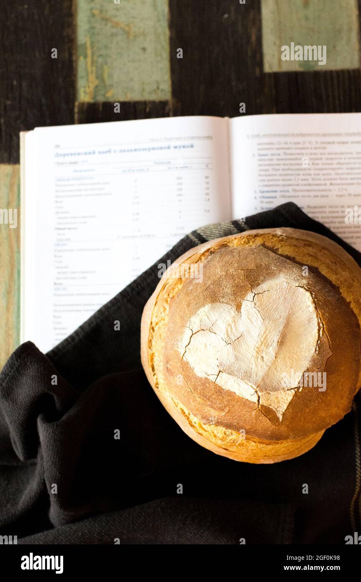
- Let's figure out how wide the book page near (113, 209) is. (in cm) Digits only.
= 17.3
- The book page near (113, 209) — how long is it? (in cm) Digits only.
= 28.0
